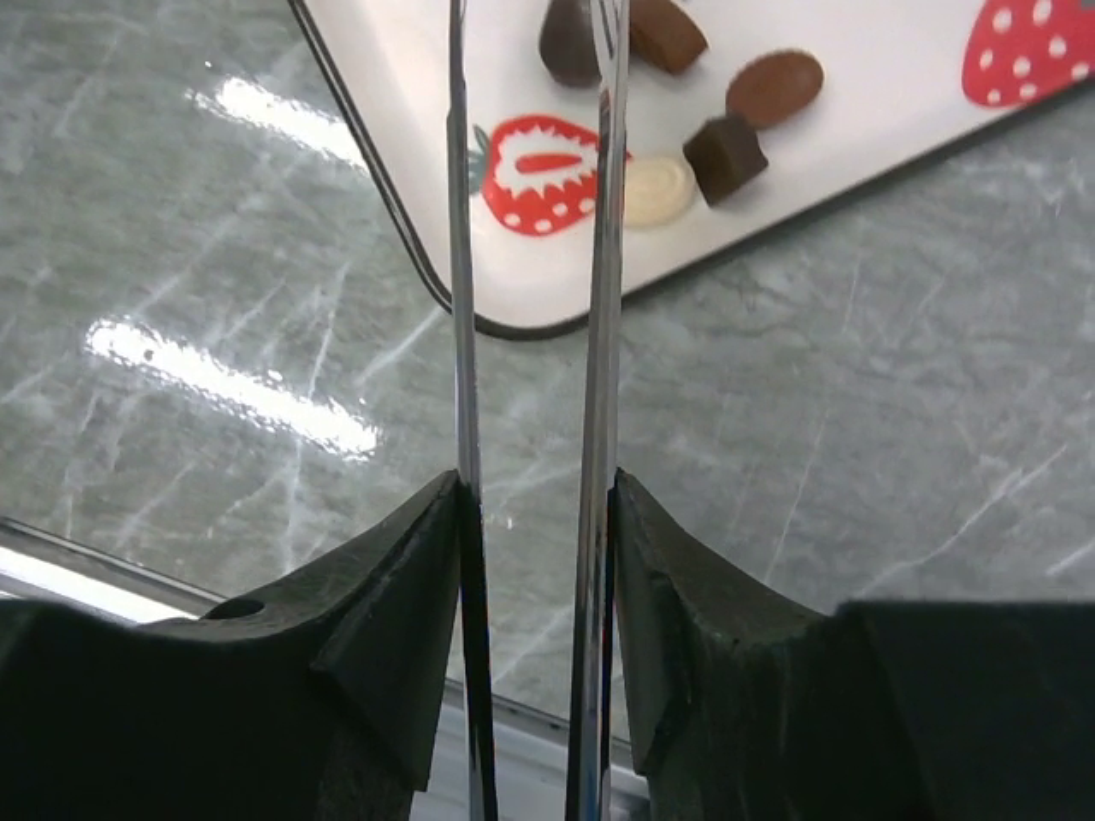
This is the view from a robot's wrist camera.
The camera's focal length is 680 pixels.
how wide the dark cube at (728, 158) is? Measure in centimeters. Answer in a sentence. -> I'd say 2.7 centimetres.
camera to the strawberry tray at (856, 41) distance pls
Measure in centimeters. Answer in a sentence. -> The strawberry tray at (856, 41) sits about 26.4 centimetres away.
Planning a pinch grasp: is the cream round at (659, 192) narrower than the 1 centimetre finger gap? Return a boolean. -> False
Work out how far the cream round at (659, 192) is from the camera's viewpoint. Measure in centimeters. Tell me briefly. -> Roughly 25.4 centimetres from the viewpoint.
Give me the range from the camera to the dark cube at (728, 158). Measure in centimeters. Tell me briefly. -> Looks like 24.0 centimetres.
